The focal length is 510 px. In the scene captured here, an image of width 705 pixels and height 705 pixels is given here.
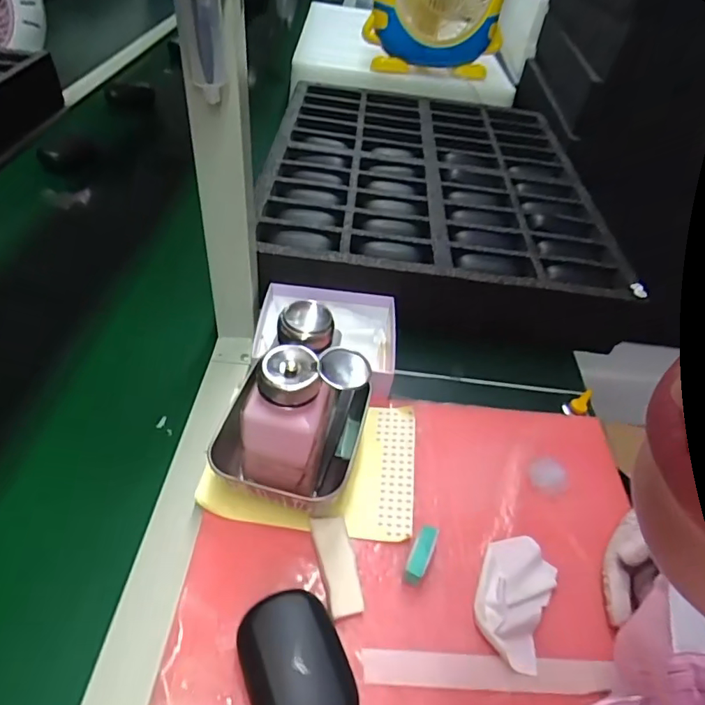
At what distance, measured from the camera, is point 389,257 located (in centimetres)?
53.0

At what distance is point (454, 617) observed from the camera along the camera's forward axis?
0.35 meters

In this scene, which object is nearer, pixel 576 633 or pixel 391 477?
pixel 576 633

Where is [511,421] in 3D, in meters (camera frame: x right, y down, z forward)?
(0.149, 0.064, 0.475)

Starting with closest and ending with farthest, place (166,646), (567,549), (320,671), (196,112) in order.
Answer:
(320,671)
(166,646)
(196,112)
(567,549)

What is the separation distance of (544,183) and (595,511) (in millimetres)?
461

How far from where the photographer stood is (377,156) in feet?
2.29

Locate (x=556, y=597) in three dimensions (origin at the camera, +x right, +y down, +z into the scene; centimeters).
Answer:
(14.7, 17.6, 36.6)

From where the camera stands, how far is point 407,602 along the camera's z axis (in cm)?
35.2

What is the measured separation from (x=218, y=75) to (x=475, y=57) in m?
0.81

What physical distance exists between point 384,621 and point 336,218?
405 millimetres

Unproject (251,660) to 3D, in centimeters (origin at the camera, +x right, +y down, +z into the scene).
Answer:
(-5.8, 17.7, 29.3)

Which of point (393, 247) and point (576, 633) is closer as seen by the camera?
point (576, 633)

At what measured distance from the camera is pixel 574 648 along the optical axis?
1.126 feet

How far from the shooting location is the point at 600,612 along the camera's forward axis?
0.36 m

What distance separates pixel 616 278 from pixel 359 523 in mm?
386

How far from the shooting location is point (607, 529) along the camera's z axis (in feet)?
1.34

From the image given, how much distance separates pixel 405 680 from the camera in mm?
320

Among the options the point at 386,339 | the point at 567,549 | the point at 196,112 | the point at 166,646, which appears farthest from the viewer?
the point at 386,339

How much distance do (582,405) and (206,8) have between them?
0.45 metres

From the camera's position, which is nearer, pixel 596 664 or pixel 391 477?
pixel 596 664

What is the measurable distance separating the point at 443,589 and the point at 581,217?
489mm

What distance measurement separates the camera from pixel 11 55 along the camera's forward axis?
80.8 centimetres
